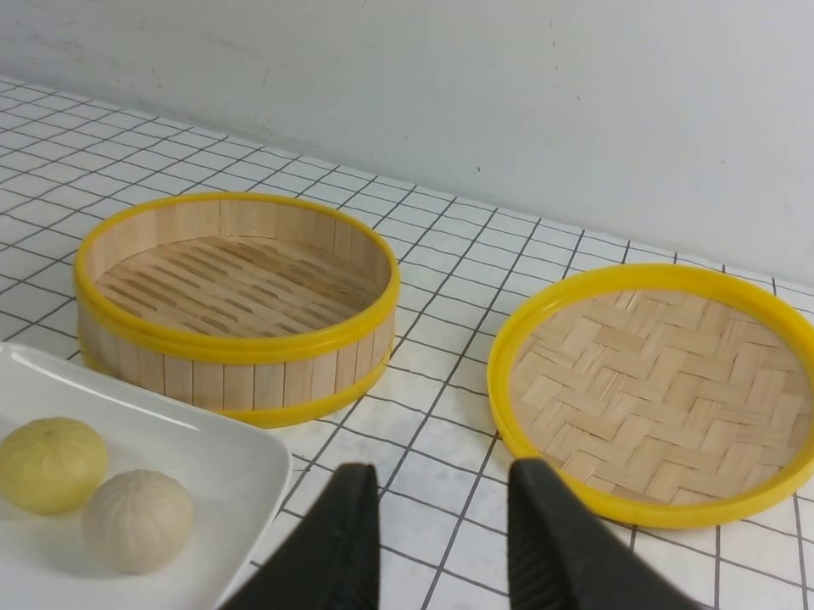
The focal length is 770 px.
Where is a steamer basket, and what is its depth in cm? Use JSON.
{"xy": [238, 282], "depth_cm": 59.6}
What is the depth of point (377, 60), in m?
0.835
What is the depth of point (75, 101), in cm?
99.1
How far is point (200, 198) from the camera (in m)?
0.631
